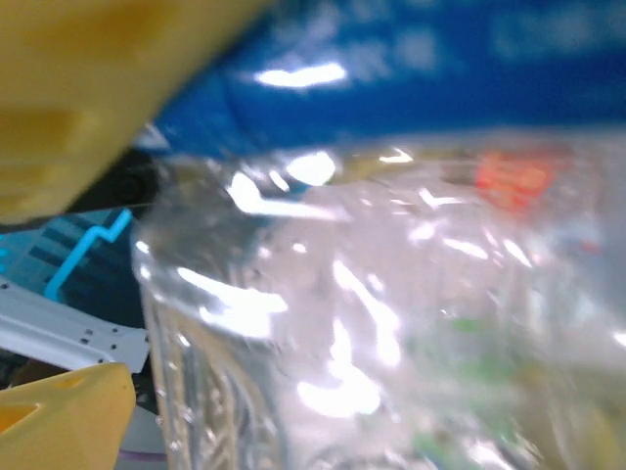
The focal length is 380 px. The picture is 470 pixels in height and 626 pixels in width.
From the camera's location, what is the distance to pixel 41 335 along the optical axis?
37.9cm

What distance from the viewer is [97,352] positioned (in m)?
0.40

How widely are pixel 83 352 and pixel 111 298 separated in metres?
0.37

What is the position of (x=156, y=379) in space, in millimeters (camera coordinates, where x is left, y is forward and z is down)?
(176, 423, 156)

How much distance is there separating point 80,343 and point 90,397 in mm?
383

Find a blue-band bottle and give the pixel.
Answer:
(411, 324)

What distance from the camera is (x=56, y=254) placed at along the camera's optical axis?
25.66 inches

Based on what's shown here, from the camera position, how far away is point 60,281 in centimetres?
67.0

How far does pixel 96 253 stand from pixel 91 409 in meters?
0.70

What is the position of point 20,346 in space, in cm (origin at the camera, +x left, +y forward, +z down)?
(29.1, 37.4, 10.6)

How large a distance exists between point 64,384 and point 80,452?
0.55 inches

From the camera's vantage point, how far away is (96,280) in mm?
703

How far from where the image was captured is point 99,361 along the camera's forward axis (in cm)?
40.3

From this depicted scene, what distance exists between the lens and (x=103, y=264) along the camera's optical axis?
699 millimetres

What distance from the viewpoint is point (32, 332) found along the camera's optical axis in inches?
14.79
